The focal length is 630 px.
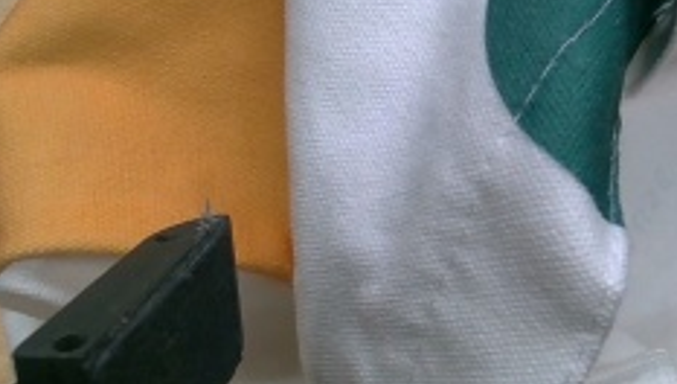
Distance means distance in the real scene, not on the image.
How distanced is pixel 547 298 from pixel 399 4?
0.191ft

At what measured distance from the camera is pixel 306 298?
11.2 cm

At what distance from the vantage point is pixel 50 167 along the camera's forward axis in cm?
14.0

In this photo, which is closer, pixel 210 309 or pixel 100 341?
pixel 100 341

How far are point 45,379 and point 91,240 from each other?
7.0 centimetres

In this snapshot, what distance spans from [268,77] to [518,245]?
9.4 centimetres

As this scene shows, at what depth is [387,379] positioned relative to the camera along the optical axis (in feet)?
0.333

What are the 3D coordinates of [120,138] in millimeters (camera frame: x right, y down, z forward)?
(-48, -12, 149)

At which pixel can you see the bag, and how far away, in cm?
[454, 254], 9.3 cm

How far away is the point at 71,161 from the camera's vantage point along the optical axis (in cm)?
14.2

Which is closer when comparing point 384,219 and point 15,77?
point 384,219

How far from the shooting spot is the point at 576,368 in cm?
8.2

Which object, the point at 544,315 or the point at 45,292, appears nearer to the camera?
the point at 544,315

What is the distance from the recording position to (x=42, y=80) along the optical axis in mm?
150

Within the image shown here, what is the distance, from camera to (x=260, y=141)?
15.7 cm

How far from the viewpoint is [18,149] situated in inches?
5.59

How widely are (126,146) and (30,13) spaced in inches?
1.40

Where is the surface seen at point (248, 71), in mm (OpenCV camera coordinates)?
(-21, -30, 160)
